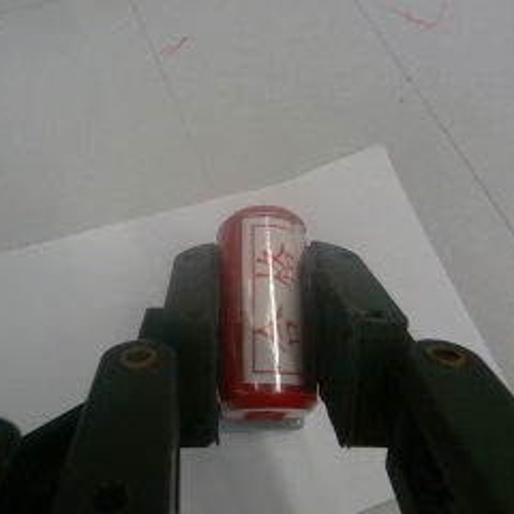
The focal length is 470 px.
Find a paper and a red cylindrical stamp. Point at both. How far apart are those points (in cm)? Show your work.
Paper: at (50, 300), depth ≈ 14.2 cm
Red cylindrical stamp: at (268, 388), depth ≈ 8.5 cm
Difference across the image ≈ 6.2 cm
Depth difference = 14.2 − 8.5 = 5.7 cm
Distance = √(difference across the image² + depth difference²) = √(6.2² + 5.7²) = 8.4 cm
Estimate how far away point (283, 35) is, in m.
0.19
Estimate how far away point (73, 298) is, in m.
0.14
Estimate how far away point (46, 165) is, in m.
0.16
